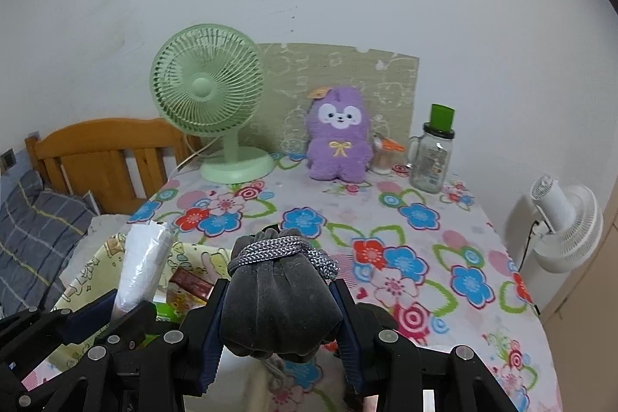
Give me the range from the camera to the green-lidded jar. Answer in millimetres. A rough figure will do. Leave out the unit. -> 468
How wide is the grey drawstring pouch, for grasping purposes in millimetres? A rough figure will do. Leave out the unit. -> 42
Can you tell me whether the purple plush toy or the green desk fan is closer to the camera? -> green desk fan
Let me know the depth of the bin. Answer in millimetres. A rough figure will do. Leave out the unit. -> 207
